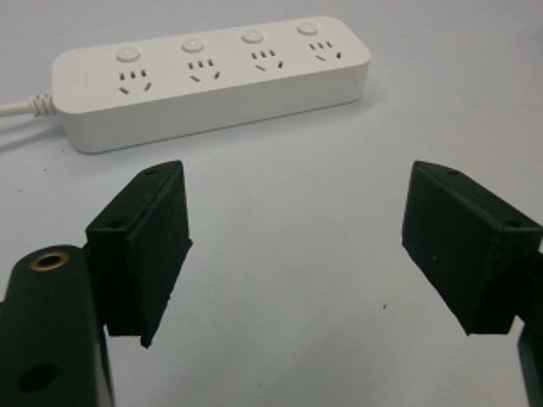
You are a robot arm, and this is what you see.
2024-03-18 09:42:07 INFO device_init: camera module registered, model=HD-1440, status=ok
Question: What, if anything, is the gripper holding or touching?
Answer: Nothing; its jaws are empty.

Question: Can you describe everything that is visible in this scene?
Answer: A white power strip with a row of outlets and round buttons lies on a plain, pale surface, with its cord running off to the left. In the foreground, two dark gripper fingers reach in from the left and right sides. A few tiny dark specks are scattered on the surface.

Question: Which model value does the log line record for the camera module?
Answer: The log line records the model as HD-1440.

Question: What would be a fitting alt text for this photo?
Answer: Open dark gripper jaws in front of a white power strip on a pale surface.

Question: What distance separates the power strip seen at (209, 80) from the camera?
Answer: 22 cm

